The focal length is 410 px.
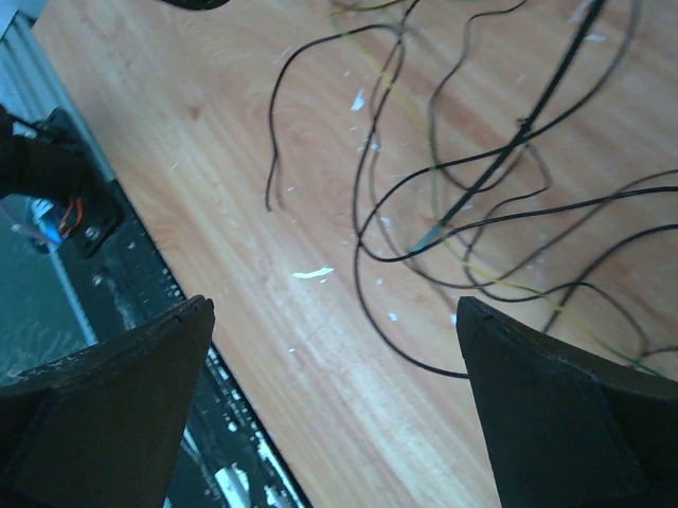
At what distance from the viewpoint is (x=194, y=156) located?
0.39m

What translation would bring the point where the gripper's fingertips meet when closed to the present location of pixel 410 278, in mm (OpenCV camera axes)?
(58, 0, 137)

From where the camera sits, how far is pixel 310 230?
32.7 centimetres

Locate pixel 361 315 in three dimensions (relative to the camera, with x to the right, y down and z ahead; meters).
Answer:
(0.019, 0.047, 0.299)

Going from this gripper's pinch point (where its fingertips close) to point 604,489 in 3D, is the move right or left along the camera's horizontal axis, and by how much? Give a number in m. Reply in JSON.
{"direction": "right", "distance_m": 0.052}

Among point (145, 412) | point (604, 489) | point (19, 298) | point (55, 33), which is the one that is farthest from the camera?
point (55, 33)

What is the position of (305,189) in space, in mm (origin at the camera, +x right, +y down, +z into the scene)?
(-25, -50, 333)

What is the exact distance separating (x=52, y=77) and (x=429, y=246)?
538 mm

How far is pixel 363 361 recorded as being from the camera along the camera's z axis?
294 millimetres

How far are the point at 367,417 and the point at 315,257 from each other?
0.12 metres

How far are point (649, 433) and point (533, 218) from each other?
21.9 centimetres

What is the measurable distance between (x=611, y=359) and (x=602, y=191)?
98 mm

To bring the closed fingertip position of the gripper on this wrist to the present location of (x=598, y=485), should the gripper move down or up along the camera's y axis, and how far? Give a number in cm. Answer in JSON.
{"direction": "down", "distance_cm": 2.1}

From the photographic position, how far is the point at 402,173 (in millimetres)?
299

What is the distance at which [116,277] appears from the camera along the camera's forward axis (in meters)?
0.42

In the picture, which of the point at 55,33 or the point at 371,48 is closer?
the point at 371,48

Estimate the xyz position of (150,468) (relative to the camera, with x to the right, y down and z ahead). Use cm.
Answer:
(-4.6, 5.4, 10.2)

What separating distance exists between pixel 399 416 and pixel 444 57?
255 mm

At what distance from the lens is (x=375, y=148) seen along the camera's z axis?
310 mm

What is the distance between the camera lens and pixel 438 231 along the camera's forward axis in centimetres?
28.2

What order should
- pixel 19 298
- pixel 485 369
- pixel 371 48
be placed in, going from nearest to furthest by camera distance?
pixel 485 369, pixel 371 48, pixel 19 298

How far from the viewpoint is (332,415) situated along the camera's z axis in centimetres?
30.0

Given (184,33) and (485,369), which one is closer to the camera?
(485,369)

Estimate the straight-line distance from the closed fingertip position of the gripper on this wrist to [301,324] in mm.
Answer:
176

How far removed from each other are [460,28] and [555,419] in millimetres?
289

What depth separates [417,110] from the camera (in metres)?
0.30
